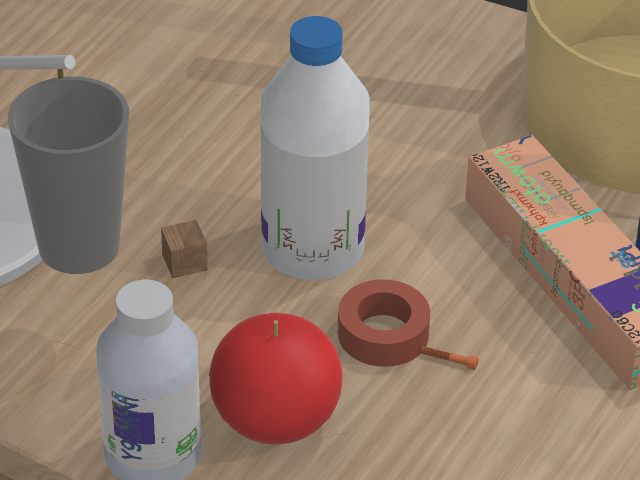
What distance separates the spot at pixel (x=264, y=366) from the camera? 4 ft.
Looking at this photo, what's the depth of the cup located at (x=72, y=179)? 4 ft.
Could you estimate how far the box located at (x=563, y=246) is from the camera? 4 ft.
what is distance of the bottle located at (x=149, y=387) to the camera 4 ft.
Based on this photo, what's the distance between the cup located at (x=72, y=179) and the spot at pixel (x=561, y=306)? 1 ft.
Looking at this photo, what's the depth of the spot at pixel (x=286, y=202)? 4 ft.
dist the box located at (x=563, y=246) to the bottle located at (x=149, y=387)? 1 ft.
